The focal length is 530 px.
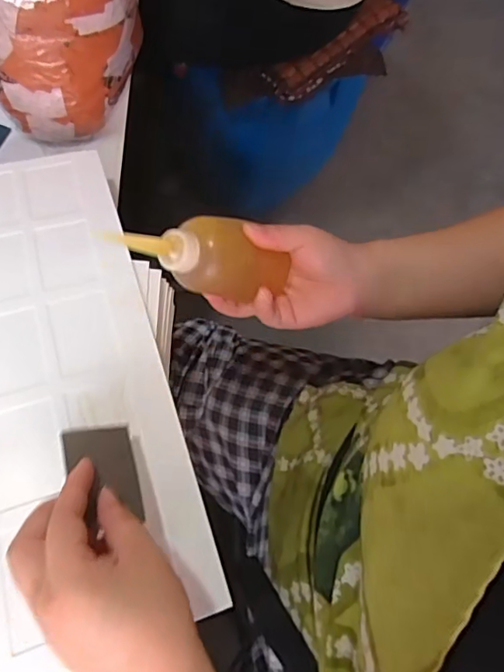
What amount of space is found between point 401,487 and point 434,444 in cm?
2.6

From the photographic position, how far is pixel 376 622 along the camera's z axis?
0.275 m

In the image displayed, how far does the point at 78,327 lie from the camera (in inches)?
17.42

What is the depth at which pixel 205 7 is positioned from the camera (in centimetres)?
80.4

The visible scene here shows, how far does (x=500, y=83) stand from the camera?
1.707 metres

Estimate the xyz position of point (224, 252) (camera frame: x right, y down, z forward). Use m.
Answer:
(-0.023, -0.068, 0.394)

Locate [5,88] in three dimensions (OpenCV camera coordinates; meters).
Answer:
(-0.271, -0.274, 0.516)

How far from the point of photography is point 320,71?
2.806 ft

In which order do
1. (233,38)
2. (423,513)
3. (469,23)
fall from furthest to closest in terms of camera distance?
(469,23), (233,38), (423,513)

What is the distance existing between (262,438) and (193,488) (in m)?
0.166

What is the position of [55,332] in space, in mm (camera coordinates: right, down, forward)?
(-167, -10, 437)

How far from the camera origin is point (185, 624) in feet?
1.034

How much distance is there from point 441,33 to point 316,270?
177.4 cm

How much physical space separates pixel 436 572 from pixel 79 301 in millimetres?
326

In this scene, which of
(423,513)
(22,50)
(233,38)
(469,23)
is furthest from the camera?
(469,23)

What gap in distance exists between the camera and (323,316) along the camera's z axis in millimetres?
450

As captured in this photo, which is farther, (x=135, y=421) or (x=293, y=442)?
(x=293, y=442)

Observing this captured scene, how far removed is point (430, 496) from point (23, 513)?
0.895 feet

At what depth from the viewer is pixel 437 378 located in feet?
0.965

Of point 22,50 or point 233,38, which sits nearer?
point 22,50

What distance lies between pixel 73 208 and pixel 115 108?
190 millimetres

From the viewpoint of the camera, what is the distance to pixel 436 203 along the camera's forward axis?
1.479m
